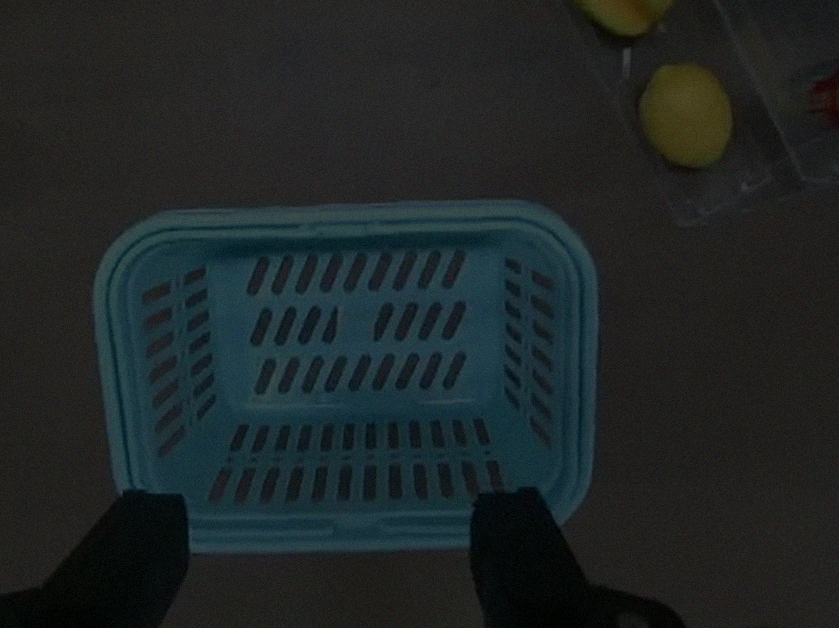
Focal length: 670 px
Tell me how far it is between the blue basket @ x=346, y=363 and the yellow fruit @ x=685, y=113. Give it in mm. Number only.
351

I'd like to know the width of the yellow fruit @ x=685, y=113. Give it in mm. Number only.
71

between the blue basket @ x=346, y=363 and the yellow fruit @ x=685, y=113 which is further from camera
blue basket

